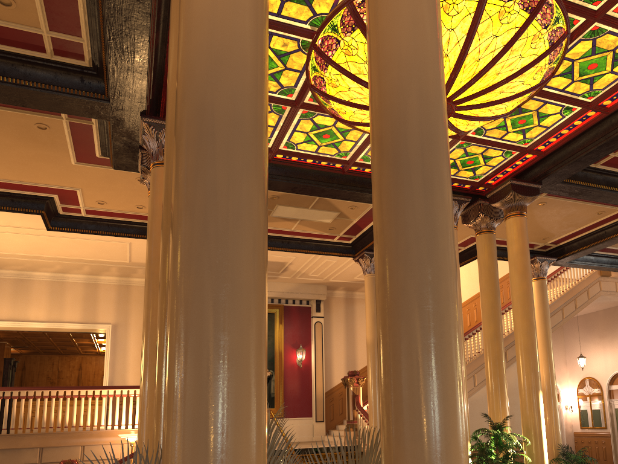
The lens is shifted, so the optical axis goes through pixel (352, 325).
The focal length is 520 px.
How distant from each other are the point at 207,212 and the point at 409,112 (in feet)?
3.22

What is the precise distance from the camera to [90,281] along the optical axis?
572 inches

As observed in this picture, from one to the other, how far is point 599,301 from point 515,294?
10.8 meters

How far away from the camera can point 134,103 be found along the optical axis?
6220 mm

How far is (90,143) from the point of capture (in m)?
7.63

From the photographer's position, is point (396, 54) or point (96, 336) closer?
point (396, 54)

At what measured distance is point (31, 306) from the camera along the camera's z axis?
45.5ft

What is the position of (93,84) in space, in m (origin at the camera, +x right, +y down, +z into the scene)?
(-3.04, -2.81, 6.13)

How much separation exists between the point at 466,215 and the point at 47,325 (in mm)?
11145

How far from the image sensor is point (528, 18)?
5168 mm

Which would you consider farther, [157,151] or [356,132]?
[356,132]

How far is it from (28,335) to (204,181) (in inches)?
608

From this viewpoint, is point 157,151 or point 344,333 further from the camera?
point 344,333

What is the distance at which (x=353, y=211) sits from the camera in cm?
1047

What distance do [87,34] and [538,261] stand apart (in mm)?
10535

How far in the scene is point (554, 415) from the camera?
40.6 feet

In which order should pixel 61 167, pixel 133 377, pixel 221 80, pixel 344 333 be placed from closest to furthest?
pixel 221 80 → pixel 61 167 → pixel 133 377 → pixel 344 333

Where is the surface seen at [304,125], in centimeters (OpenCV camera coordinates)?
(-68, -280, 734)

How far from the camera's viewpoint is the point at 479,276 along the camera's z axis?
9.48 meters

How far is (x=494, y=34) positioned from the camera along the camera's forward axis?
521cm

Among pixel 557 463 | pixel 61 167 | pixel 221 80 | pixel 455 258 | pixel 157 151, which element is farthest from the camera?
pixel 557 463

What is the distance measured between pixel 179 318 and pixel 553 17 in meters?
5.38

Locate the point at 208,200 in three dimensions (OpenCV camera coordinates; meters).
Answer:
(-0.49, -0.43, 1.80)
